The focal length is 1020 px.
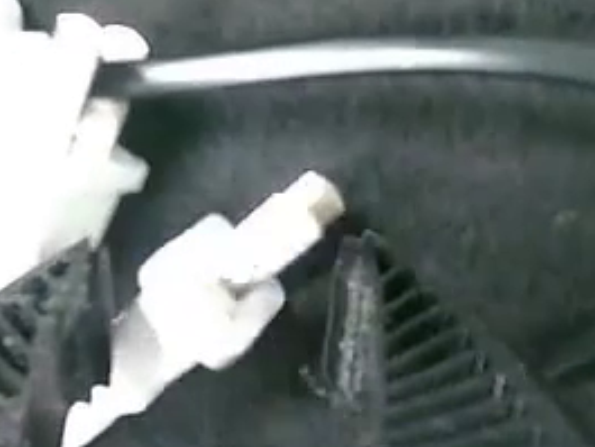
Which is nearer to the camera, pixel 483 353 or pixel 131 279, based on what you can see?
pixel 483 353

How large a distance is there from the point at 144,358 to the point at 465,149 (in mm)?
48

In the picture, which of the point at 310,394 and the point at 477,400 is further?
the point at 310,394

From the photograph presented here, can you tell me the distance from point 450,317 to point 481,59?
0.100 ft

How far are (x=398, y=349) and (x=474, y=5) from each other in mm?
45

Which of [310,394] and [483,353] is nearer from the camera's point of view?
[483,353]

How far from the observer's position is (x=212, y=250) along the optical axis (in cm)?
12.5

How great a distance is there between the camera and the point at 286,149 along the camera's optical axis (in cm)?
13.4

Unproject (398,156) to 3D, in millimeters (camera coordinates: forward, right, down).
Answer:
(132, 13, -9)

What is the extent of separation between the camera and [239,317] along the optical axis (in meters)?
0.124

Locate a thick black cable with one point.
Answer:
[492,64]

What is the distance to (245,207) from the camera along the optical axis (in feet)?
0.443

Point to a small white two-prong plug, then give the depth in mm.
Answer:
(200, 295), 122 mm

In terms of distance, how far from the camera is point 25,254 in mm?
128

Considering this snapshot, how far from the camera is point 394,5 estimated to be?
130 mm

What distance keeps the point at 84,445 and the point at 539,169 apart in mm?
70

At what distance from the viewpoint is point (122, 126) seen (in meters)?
0.136

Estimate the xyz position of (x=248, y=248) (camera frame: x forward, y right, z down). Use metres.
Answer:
(0.124, -0.006, 0.003)

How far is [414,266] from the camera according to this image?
0.128 meters
